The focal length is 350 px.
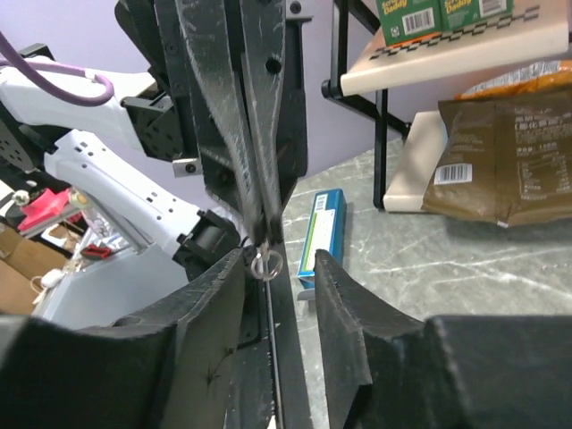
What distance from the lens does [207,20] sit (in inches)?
6.18

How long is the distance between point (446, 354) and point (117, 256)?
3.017 feet

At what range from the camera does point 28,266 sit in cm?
205.1

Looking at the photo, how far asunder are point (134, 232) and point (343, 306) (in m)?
0.778

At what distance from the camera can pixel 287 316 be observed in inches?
19.57

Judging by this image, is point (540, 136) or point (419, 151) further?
point (419, 151)

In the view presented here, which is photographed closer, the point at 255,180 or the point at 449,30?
the point at 255,180

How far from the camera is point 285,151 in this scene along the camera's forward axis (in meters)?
0.192

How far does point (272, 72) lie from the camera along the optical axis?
160mm

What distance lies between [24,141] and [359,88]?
1.316ft

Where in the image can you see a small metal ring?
(266, 263)

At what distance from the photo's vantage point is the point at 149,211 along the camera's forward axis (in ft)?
1.476

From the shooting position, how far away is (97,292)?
75.5 cm

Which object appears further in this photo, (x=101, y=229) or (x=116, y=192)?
(x=101, y=229)

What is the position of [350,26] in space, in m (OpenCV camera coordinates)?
(0.105, -0.335, 0.627)

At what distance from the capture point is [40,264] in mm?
2085

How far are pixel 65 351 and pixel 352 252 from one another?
515 mm

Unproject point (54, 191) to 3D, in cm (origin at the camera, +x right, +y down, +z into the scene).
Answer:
(-85.2, -7.5, 124.8)
